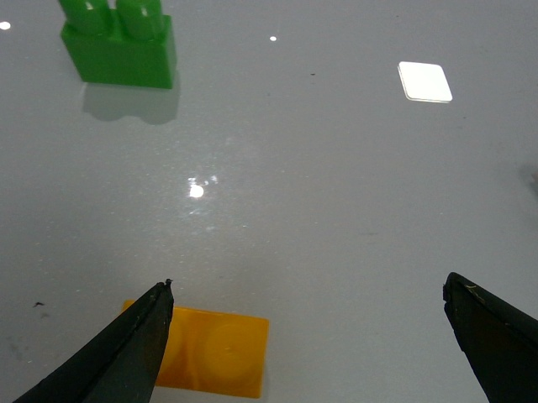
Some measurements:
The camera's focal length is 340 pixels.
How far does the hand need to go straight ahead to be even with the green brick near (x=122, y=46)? Estimated 156 millimetres.
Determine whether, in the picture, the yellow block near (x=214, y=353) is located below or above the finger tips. In the picture, the yellow block near (x=214, y=353) is below the finger tips.
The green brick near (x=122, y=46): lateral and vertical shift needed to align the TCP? Shift it 101 millimetres left and 52 millimetres up.
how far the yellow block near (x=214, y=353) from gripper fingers Approximately 46 millimetres.
